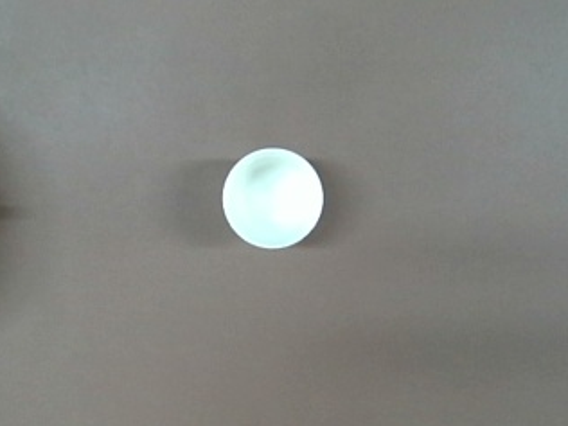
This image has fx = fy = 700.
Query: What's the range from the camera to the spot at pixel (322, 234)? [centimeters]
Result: 63.0 centimeters
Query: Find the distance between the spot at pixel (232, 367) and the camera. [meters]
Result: 0.637 meters
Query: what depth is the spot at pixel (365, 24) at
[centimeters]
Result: 61.6 centimeters
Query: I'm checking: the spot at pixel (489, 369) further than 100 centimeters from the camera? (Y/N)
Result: N
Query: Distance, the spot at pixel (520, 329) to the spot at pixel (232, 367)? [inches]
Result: 10.4 inches
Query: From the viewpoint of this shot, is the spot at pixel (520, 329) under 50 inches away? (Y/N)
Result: Y
